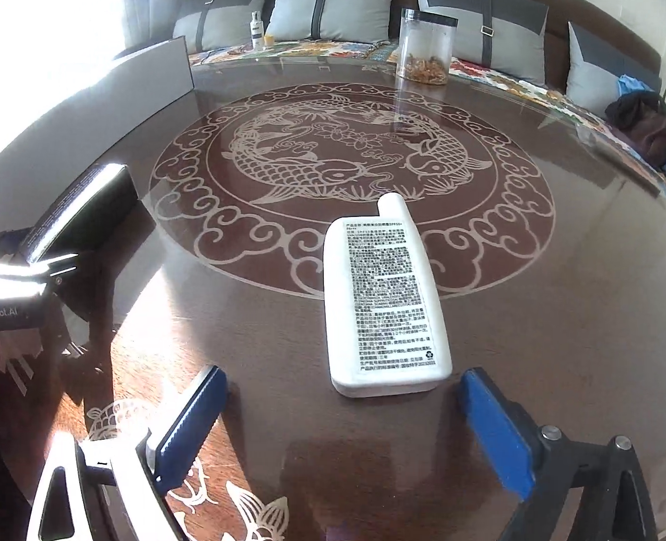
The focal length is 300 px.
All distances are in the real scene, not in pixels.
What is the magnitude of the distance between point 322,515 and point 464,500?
55mm

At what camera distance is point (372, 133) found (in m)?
0.243

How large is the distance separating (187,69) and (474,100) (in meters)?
0.434

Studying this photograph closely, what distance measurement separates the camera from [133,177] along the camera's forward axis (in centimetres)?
21.9

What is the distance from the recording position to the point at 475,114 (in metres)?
0.297

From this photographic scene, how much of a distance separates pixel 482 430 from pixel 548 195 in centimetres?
21.4

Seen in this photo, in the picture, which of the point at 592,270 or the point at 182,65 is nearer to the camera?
the point at 592,270

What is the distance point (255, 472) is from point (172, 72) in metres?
0.487

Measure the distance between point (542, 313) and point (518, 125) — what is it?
0.959 feet

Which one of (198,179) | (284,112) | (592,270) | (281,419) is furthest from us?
(284,112)

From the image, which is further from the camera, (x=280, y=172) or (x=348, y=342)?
(x=280, y=172)

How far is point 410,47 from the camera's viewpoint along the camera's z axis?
1.108 ft

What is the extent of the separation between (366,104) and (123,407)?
1.110ft

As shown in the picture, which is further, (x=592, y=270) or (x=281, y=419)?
(x=592, y=270)

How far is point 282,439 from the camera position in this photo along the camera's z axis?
0.100 metres

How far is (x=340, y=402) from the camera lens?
0.110 meters

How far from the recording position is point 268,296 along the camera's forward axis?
0.140 metres

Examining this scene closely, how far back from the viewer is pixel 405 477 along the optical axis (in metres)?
0.089

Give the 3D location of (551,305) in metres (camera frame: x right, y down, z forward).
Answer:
(0.124, 0.018, 0.134)

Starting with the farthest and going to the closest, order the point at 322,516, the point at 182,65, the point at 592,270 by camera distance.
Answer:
1. the point at 182,65
2. the point at 592,270
3. the point at 322,516

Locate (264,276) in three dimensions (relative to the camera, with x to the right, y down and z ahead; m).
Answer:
(-0.035, 0.003, 0.148)

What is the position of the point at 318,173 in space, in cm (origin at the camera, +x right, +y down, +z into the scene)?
(-1.1, -6.9, 20.2)

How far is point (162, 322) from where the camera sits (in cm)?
13.1
